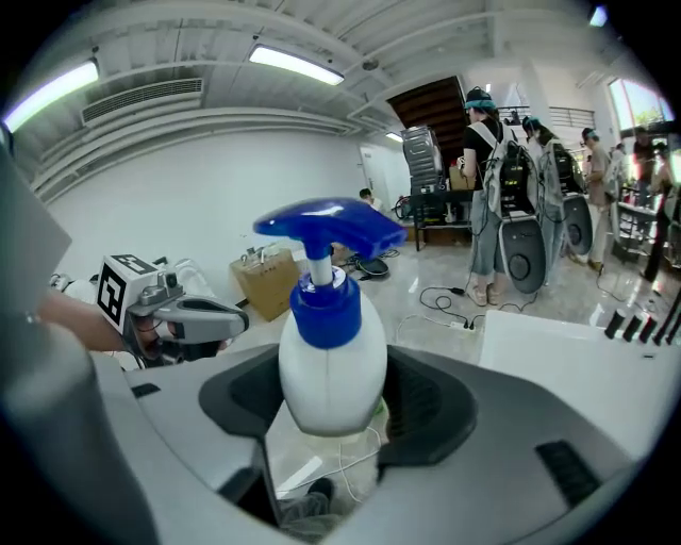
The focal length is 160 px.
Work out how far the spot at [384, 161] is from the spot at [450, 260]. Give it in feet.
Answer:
approximately 14.6 ft
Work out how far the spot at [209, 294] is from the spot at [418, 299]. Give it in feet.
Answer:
approximately 7.5 ft
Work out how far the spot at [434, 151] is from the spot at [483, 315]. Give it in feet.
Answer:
approximately 8.8 ft
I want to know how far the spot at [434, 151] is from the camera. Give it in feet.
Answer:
approximately 7.1 ft
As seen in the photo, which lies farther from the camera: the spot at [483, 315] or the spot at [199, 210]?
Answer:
the spot at [199, 210]
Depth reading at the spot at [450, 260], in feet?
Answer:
approximately 6.3 ft
